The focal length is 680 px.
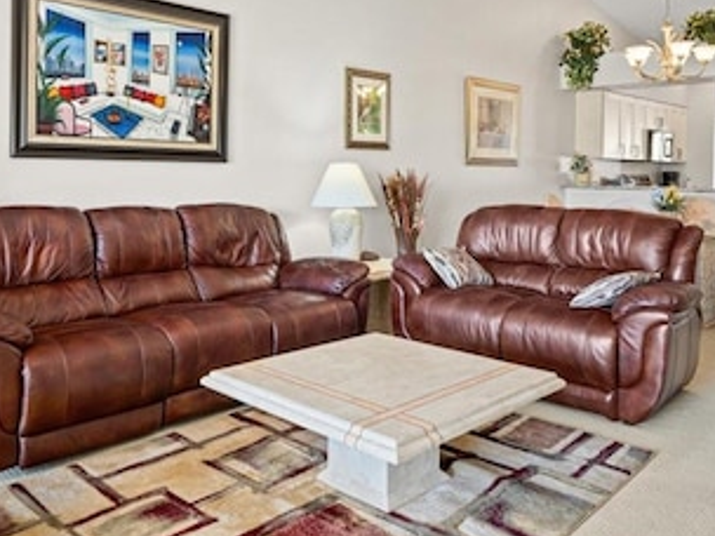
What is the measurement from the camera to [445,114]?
5.87m

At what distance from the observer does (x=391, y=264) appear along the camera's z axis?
446cm

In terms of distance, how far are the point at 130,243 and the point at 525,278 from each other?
2274 millimetres

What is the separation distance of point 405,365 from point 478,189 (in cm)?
382

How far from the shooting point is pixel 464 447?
9.58 ft

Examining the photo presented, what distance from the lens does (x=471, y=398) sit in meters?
2.40

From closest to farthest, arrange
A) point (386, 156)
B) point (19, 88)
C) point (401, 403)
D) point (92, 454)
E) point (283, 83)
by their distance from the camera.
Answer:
point (401, 403), point (92, 454), point (19, 88), point (283, 83), point (386, 156)

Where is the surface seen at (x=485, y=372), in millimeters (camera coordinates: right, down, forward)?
(489, 385, 2676)

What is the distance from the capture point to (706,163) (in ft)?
27.6

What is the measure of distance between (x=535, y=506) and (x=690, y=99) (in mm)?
7524

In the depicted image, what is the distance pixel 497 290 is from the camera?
3924mm

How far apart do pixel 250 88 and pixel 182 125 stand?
1.94ft

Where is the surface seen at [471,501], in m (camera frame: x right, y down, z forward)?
(0.40, 0.80, 2.49)

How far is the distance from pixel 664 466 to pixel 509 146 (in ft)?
13.9

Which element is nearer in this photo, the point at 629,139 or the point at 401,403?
the point at 401,403

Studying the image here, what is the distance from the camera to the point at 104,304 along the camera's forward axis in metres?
3.35

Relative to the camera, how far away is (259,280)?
3.96 meters

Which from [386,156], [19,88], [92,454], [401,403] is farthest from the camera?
[386,156]

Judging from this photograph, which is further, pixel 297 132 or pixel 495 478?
pixel 297 132

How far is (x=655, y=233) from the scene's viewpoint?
3.78 m

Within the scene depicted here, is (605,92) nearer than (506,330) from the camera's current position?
No

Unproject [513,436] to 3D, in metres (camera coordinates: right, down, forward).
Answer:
(0.67, 0.71, 3.06)

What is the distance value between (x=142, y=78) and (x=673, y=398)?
11.1 ft
